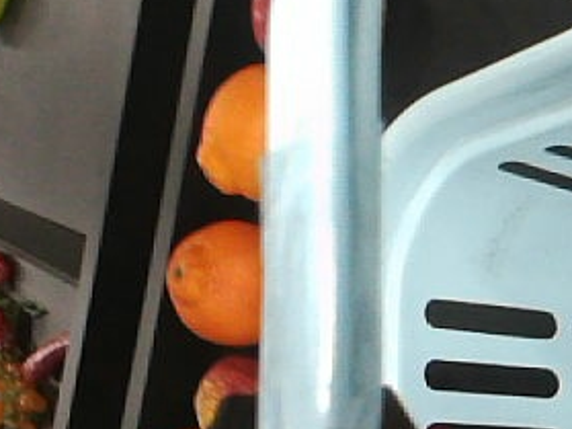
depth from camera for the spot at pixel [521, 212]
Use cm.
27.9 centimetres
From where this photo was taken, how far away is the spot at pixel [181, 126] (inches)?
29.8 inches
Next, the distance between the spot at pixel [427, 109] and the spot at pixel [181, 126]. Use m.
0.518 metres
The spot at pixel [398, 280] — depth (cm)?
27.2 centimetres
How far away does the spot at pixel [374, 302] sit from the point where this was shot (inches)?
3.9 inches
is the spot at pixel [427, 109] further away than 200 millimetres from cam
yep
